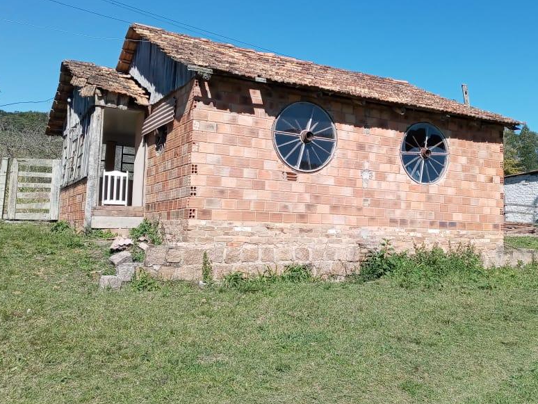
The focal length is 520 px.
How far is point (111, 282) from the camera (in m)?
8.340
